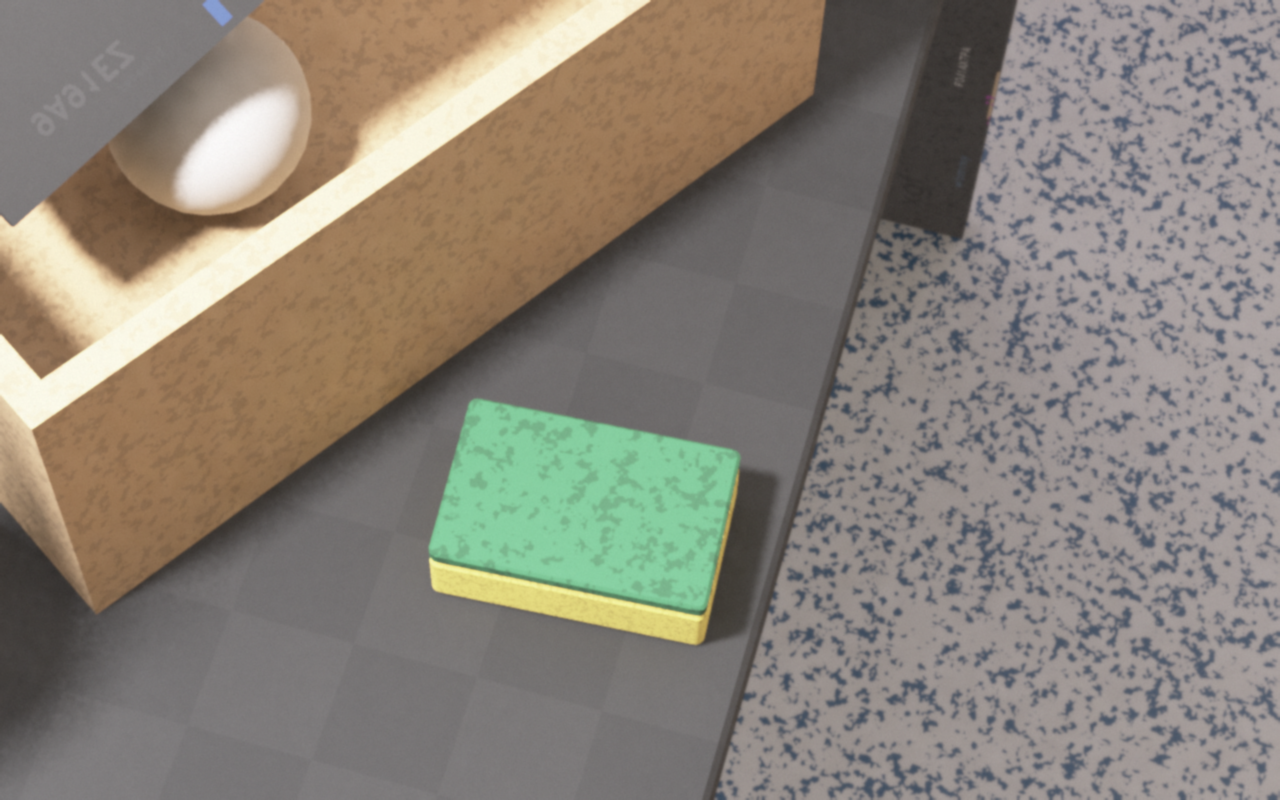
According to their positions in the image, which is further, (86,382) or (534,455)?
(534,455)

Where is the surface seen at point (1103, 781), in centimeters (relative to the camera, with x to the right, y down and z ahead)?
(29.6, 24.4, 181.5)

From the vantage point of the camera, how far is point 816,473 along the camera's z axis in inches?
75.50

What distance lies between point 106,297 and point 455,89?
5.46 inches

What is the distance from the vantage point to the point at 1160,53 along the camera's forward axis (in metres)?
2.092

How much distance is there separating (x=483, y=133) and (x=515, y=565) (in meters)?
0.130

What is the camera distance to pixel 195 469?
849 millimetres

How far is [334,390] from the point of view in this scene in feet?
2.874

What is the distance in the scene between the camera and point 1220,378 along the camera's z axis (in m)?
1.960

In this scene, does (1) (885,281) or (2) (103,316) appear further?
(1) (885,281)

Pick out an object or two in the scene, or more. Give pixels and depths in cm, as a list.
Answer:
- sponge [584,521]: 85.9 cm

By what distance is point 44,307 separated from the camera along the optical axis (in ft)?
3.018

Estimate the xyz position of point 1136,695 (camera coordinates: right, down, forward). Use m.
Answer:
(0.323, 0.192, 1.844)

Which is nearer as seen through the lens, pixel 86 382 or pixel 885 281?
pixel 86 382

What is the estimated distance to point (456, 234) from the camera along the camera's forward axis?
0.859 meters

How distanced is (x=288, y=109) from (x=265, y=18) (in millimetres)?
87

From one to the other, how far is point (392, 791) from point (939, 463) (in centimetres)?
111.5

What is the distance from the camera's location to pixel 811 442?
90.7 cm
